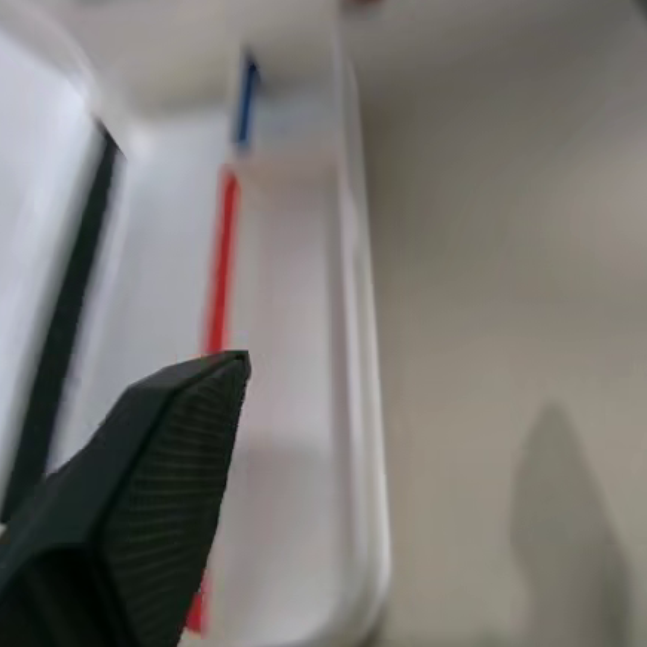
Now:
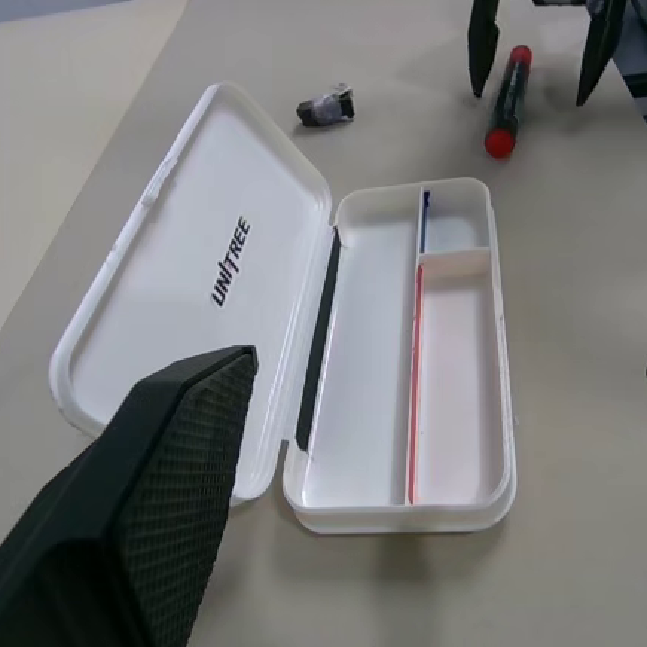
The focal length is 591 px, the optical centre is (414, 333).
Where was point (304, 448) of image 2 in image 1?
hidden
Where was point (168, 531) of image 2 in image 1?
on the gripper
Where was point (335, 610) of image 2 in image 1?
out of view
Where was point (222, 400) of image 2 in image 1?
on the gripper
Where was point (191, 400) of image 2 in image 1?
on the gripper
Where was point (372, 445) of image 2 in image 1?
hidden
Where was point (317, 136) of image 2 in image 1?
out of view
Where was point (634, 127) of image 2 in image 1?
out of view
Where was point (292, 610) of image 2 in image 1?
out of view
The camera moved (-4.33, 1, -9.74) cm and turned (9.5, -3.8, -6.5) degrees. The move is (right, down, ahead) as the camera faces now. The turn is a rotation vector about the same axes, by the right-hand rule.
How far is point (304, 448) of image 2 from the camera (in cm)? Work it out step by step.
Same point in image 1: hidden, so can't triangulate
Depth ≈ 24.7 cm
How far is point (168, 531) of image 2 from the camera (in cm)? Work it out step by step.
Same point in image 1: it moves with the camera, so can't triangulate
Depth ≈ 6.5 cm
